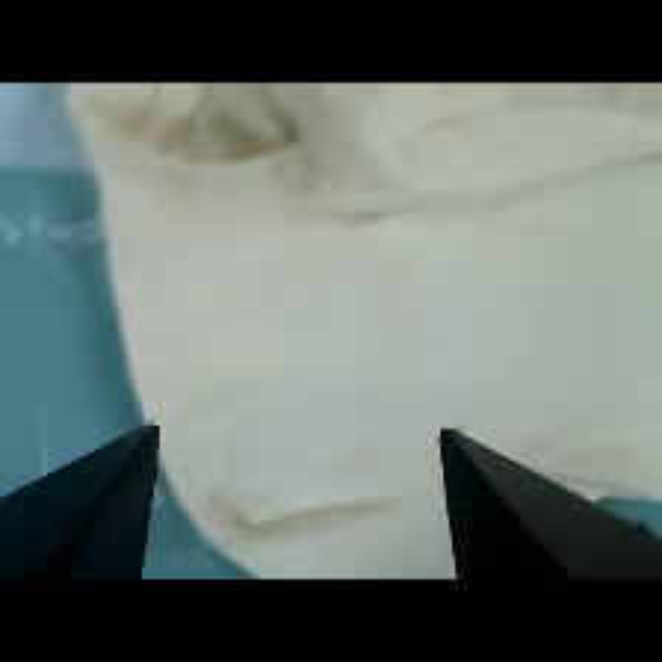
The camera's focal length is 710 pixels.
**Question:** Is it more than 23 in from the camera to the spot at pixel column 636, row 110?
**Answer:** No

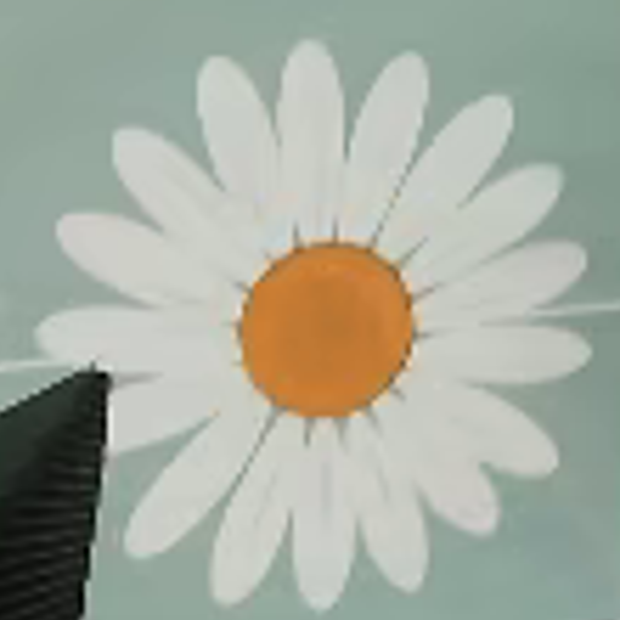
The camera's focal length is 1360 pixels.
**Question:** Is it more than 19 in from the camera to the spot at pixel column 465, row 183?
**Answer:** No

